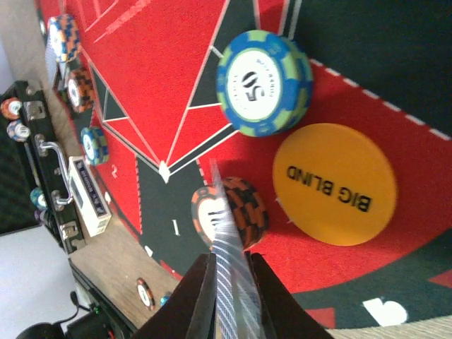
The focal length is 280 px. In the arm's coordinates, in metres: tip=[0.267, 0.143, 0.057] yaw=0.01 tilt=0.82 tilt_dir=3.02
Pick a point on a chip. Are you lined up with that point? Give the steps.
Chip: at (259, 77)
Spot straight below the gripper: (298, 225)
Offset right in the image ≈ -0.014 m
Offset up in the image ≈ 0.063 m
Image right, in the arm's axes = (cos(yaw), sin(yaw)) = (cos(0.01), sin(0.01)) = (1.000, 0.010)
Image up, in the arm's axes = (-sin(yaw), cos(yaw)) = (-0.010, 1.000)
Move = offset right × image right + offset up × image up = -0.014 × (1.000, 0.010) + 0.063 × (-0.010, 1.000) = (-0.015, 0.063) m
Goal = tip + move = (0.267, 0.143) + (-0.015, 0.063) = (0.252, 0.206) m
Length of the move = √((-0.015)² + 0.063²) = 0.065 m
Lined up (within 0.02 m)? 0.065 ≥ 0.02, so no
